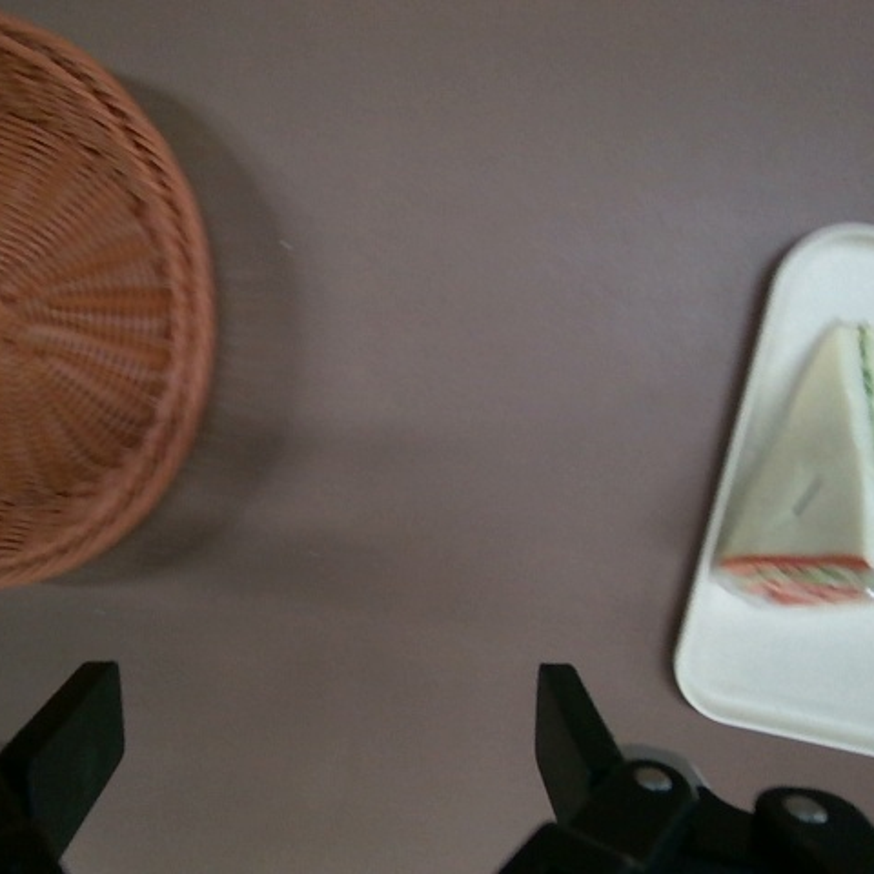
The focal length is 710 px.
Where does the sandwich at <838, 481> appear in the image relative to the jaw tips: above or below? The sandwich at <838, 481> appears above the jaw tips in the image.
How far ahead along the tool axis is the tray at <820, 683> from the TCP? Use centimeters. The gripper's remaining advance to be level with the tray at <820, 683> is 19.9 cm.
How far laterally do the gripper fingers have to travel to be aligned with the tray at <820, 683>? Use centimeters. For the fingers to line up with the tray at <820, 683>, the hand should shift 24.7 cm to the right.
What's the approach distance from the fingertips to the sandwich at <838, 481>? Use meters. Depth-wise, along the approach, the sandwich at <838, 481> lies in front of the fingers by 0.152 m.
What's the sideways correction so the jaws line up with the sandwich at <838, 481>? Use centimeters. To be in line with the sandwich at <838, 481>, the fingertips should slide 21.4 cm to the right.
